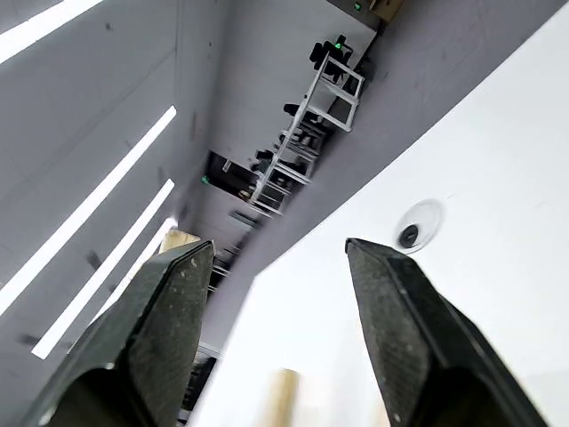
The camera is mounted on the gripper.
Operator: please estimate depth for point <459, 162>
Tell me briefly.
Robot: The z-distance from the camera to point <459, 162> is 10.1 inches.
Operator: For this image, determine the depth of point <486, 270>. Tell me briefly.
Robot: The distance between the lens and point <486, 270> is 7.2 inches.
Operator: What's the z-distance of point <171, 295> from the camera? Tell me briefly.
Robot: Point <171, 295> sits 2.6 inches from the camera.
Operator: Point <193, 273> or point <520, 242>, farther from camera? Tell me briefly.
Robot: Between point <193, 273> and point <520, 242>, the more distant from the lens is point <520, 242>.
